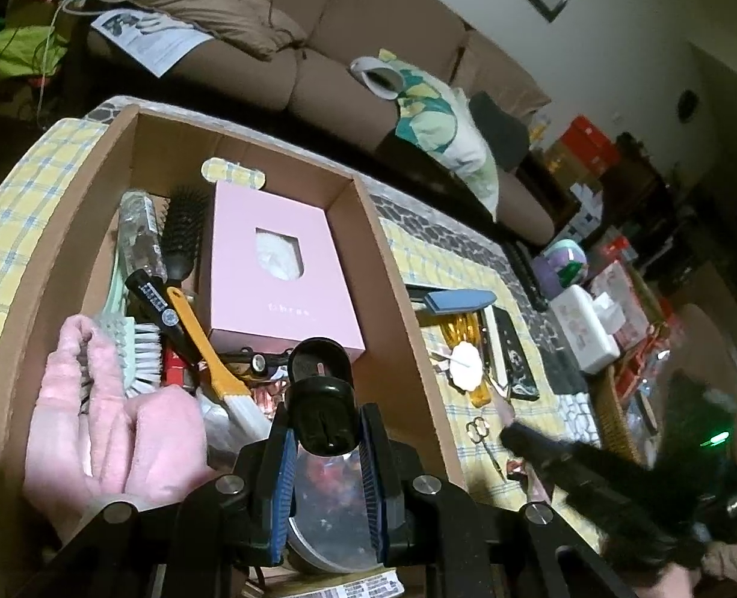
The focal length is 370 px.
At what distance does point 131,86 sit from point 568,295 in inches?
45.33

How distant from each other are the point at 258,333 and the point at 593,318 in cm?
65.6

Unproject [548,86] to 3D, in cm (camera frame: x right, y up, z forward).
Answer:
(109.6, 125.2, 174.7)

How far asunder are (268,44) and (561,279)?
93.6cm

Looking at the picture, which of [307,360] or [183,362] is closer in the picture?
[307,360]

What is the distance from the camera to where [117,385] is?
146 mm

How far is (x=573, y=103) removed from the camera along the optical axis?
1855 mm

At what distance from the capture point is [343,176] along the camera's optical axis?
0.34m

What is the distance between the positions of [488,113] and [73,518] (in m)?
1.74

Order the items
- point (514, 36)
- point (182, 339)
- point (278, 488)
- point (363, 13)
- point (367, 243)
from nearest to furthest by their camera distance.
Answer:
point (278, 488) < point (182, 339) < point (367, 243) < point (363, 13) < point (514, 36)

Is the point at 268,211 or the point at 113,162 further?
the point at 268,211

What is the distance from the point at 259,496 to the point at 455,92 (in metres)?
1.65

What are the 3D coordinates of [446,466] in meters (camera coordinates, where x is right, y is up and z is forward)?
(0.045, -0.093, 0.190)

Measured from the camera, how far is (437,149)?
1.00 m

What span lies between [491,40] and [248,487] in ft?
6.79

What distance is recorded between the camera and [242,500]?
0.07m

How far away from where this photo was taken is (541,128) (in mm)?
1846

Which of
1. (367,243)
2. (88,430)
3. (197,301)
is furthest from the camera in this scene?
(367,243)

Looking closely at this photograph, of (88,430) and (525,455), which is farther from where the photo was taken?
(525,455)

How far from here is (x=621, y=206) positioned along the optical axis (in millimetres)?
2044

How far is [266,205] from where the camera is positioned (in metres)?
0.32

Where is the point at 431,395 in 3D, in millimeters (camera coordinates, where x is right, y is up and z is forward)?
(39, -58, 220)

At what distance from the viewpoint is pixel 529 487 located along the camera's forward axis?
349 millimetres
